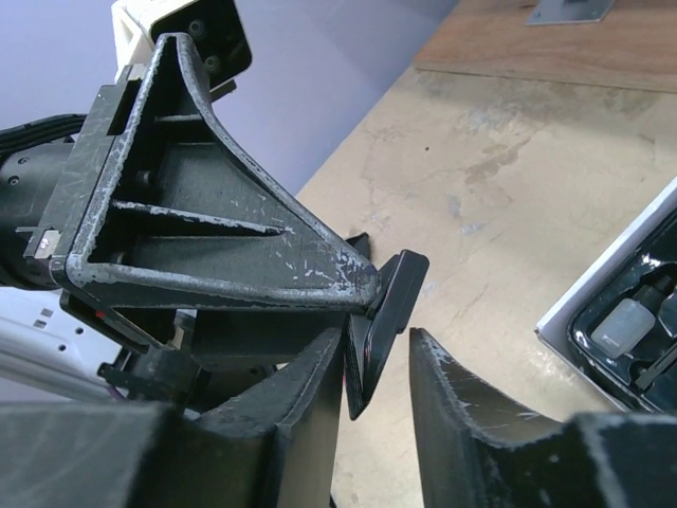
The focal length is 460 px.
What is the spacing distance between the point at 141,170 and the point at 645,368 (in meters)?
0.246

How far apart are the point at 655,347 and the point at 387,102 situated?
1.726 ft

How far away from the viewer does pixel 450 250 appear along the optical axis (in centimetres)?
43.1

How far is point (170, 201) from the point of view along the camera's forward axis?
153mm

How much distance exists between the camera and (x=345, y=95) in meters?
0.697

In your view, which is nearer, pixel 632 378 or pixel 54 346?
pixel 632 378

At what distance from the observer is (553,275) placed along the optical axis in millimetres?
342

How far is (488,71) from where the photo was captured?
0.526 m

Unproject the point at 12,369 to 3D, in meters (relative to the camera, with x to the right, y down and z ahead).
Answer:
(-0.451, 0.161, 0.672)

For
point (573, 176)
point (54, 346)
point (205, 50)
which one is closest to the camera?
point (205, 50)

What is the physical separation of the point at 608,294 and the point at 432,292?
0.182 meters

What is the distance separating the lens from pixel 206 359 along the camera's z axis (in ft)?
0.615

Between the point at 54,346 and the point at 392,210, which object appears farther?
the point at 392,210

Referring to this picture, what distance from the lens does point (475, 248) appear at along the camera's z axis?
16.17 inches

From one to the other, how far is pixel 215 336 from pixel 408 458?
0.229 m

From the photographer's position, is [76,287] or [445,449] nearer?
[445,449]

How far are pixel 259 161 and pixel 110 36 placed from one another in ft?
0.773

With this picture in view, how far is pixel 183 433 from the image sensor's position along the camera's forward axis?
0.123ft

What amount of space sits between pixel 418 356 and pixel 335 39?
634mm

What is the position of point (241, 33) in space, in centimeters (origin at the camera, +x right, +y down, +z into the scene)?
(-4.6, -10.6, 22.5)

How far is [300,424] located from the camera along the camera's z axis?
0.232 ft

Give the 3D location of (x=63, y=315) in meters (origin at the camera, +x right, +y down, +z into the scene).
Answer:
(-0.236, 0.054, 0.416)

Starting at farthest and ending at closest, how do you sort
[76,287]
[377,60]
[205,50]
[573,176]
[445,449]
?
1. [377,60]
2. [573,176]
3. [205,50]
4. [76,287]
5. [445,449]
